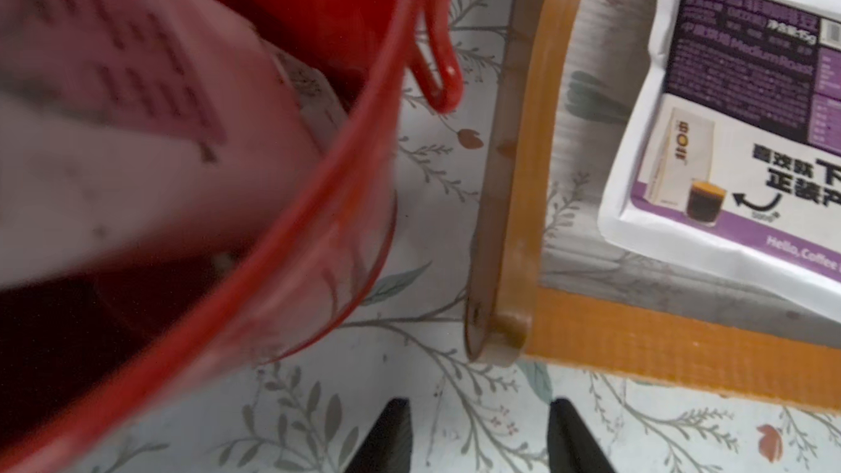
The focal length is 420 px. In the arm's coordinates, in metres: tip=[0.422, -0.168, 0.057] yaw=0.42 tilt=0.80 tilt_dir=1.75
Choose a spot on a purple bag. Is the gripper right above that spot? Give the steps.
Purple bag: pixel (769, 133)
Where the gripper would land: (444, 390)
Gap right in the image: about 0.104 m
Gap up in the image: about 0.077 m
Image right, in the arm's axes = (cos(yaw), sin(yaw)) = (cos(0.42), sin(0.42)) = (0.913, 0.408)
Image up, in the arm's axes = (-sin(yaw), cos(yaw)) = (-0.408, 0.913)
Move = gap right * image right + gap up * image up = 0.104 * (0.913, 0.408) + 0.077 * (-0.408, 0.913) = (0.064, 0.113) m
New position = tip + move = (0.422, -0.168) + (0.064, 0.113) = (0.486, -0.055) m
Distance to move = sqrt(0.064^2 + 0.113^2) = 0.130 m
Lined up (within 0.02 m)? 0.130 >= 0.02, so no
